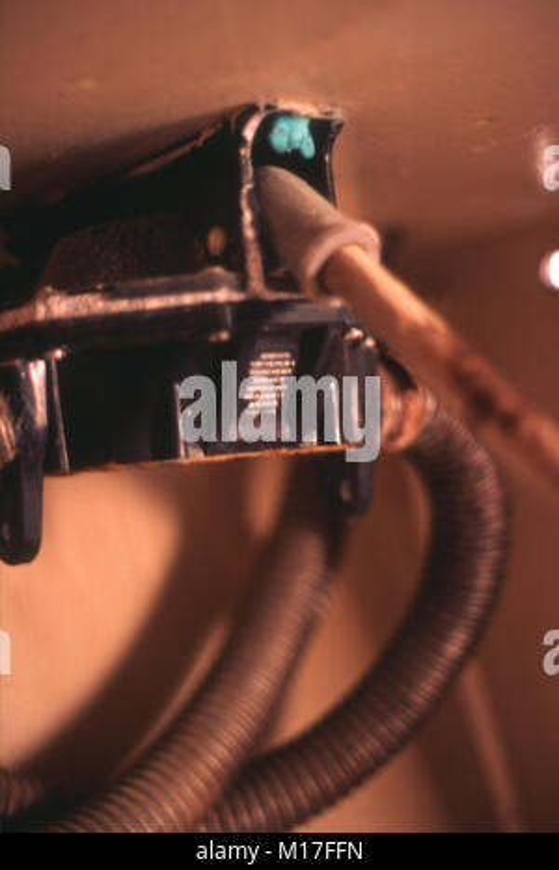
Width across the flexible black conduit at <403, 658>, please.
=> about 1.0 in
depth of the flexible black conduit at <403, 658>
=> about 16.2 in
